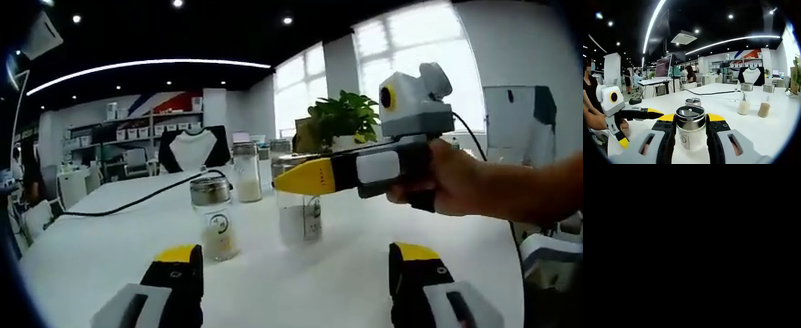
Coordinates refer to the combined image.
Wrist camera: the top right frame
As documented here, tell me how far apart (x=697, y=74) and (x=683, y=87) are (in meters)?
0.81

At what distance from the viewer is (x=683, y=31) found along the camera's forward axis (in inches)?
92.99

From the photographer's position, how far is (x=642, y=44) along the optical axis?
9.436 feet

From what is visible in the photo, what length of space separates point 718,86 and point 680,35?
2.63 m

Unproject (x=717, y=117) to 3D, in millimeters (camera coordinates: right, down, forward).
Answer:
(37, 49, 87)

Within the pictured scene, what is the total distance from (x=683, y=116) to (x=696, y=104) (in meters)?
0.10

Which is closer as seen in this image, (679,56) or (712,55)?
(679,56)

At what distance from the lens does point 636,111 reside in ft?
0.45

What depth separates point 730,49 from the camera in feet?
14.57

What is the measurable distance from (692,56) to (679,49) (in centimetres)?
148.1

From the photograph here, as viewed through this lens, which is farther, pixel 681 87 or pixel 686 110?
pixel 681 87

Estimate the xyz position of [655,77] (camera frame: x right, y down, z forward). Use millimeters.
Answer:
(-441, -62, 811)

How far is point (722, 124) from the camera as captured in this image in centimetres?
6.7

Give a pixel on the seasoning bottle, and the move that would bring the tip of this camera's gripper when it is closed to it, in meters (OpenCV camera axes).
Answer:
[690,131], offset (-0.012, 0.017, -0.041)

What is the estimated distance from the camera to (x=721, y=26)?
2.13 metres

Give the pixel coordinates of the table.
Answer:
(773, 129)

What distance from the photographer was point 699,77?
2.53 meters

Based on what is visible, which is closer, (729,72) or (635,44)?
(635,44)

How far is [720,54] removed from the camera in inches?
197.91
